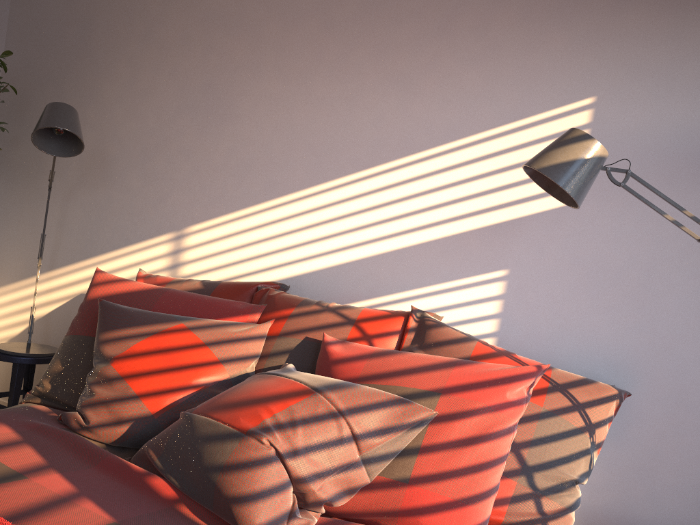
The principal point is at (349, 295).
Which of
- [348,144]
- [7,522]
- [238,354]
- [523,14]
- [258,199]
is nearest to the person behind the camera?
[7,522]

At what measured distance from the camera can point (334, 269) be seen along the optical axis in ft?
8.37

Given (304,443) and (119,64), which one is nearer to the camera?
(304,443)

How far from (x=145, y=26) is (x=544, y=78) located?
79.5 inches

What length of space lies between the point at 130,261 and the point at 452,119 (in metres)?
1.74

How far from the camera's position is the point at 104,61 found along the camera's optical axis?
317cm

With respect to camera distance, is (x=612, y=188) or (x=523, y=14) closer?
(x=612, y=188)

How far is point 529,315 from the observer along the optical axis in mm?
2201

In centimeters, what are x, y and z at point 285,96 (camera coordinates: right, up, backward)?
(-29, 88, -268)

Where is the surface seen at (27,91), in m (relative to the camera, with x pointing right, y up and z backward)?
(-1.83, 1.16, -3.43)

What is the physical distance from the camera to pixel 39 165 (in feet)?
11.1

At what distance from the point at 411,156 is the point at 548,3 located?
725 mm

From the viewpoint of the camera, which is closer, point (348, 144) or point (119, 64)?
point (348, 144)

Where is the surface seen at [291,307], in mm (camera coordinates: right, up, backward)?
(-221, -46, -2292)

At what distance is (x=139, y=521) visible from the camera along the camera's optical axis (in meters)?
1.32

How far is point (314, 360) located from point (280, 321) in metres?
0.24

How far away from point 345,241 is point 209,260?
713 millimetres

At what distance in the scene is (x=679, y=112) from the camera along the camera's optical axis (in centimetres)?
201

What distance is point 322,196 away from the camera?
259cm

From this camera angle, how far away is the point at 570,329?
2.14 m

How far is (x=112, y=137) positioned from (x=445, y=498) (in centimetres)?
256

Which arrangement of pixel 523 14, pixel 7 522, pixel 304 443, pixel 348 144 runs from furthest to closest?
pixel 348 144
pixel 523 14
pixel 304 443
pixel 7 522

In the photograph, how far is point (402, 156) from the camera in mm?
2432
